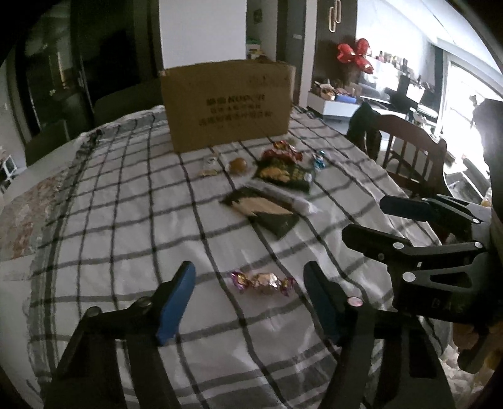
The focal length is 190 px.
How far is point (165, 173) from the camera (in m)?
0.295
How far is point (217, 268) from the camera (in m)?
0.188
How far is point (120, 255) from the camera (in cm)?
19.2
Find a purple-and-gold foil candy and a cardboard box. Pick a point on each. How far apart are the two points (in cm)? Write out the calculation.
Purple-and-gold foil candy: pixel (268, 283), depth: about 16.4 cm
Cardboard box: pixel (241, 100), depth: about 29.4 cm
Gap across the image: about 26.0 cm
Depth gap = 29.4 - 16.4 = 13.0 cm
Total distance = sqrt(gap across the image^2 + depth gap^2) = sqrt(26.0^2 + 13.0^2) = 29.1 cm
